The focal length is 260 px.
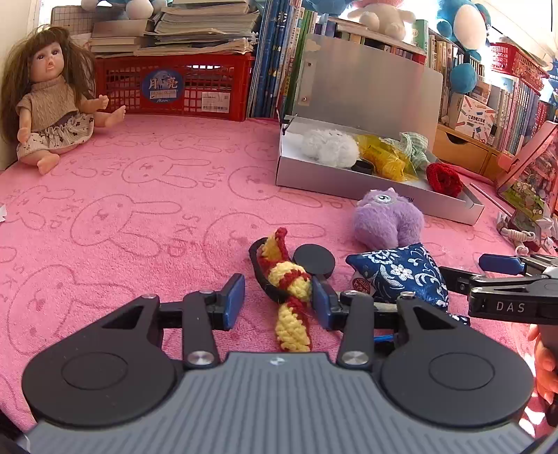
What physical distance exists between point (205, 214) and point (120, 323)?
16.2cm

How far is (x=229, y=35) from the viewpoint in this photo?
1.271 feet

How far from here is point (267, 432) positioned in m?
0.037

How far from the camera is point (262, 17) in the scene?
403 millimetres

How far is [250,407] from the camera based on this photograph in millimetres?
44

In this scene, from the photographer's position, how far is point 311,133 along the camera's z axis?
0.377m

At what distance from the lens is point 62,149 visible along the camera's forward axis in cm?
28.7

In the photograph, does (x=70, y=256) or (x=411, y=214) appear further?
(x=411, y=214)

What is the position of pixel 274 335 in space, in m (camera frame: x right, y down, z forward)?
(-0.002, 0.069, 0.145)

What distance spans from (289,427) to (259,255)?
148 millimetres

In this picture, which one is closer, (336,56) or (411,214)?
(411,214)

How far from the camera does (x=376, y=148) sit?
36.2 centimetres

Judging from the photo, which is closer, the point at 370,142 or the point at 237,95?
the point at 370,142

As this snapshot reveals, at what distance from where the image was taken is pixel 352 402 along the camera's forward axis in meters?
0.044

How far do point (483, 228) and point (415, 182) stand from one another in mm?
137

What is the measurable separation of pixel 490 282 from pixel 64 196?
401 millimetres

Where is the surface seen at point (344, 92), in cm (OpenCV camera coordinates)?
(13.1, -25.5, 46.8)

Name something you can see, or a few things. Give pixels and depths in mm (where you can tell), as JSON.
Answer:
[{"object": "purple plush", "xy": [387, 218], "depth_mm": 218}, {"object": "blue brocade pouch", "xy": [401, 274], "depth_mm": 157}, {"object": "red crate", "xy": [174, 87], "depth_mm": 469}, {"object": "black disc", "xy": [314, 258], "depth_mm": 195}, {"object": "doll", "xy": [49, 98]}]
